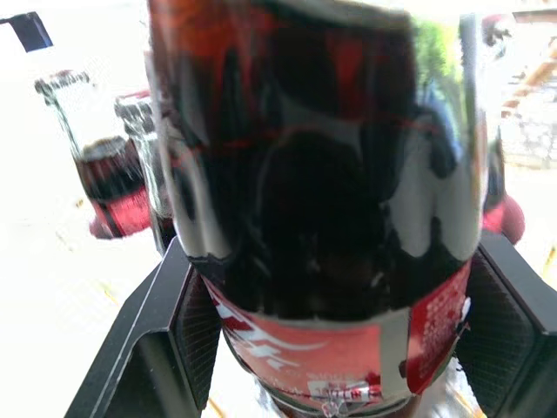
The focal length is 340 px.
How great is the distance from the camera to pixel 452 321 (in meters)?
0.065

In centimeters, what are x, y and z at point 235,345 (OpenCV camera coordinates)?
(-0.8, 2.8, 6.9)

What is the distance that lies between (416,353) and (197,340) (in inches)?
1.60

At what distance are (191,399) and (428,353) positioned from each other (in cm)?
4.6

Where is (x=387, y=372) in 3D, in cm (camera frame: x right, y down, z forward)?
(2.1, 3.0, 6.2)

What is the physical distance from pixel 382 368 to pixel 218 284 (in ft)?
0.108

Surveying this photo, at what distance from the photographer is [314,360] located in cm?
6.0

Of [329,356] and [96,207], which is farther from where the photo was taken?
[96,207]

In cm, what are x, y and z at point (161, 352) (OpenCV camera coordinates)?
(-2.0, 2.5, 5.9)

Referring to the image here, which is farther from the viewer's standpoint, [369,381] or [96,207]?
[96,207]

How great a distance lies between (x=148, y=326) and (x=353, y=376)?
0.037m

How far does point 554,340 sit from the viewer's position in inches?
2.12

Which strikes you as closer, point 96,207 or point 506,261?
point 506,261

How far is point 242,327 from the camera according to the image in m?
0.063

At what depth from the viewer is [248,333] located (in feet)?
0.207

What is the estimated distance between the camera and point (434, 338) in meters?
0.063

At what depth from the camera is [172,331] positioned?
0.194 ft

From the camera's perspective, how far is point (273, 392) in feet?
0.232

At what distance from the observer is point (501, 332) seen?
6.2cm
